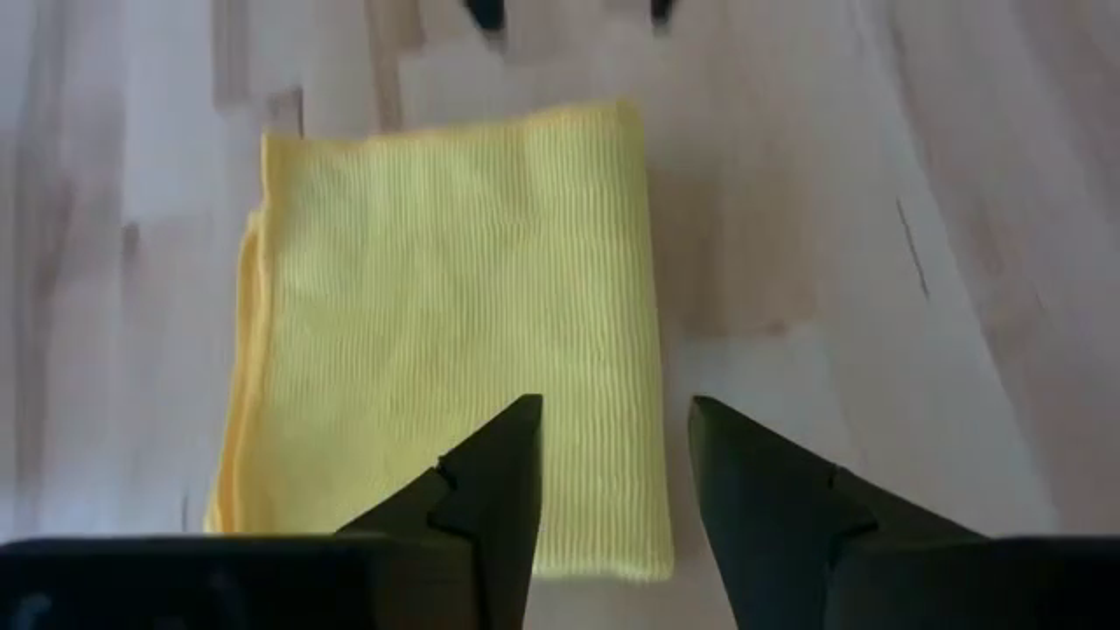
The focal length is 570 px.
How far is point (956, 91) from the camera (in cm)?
18.7
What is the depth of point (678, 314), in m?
0.19
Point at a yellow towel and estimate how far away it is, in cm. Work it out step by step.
Position in the image: (445, 273)
Endpoints: (234, 370), (657, 340)
Span in the image = sqrt((657 - 234)^2 + (370 - 340)^2) = 424 px
Actual span: about 14.6 cm
Depth = focal length * actual span / span in the image = 570 * 14.6 / 424 = 19.6 cm
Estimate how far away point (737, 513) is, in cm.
8.2
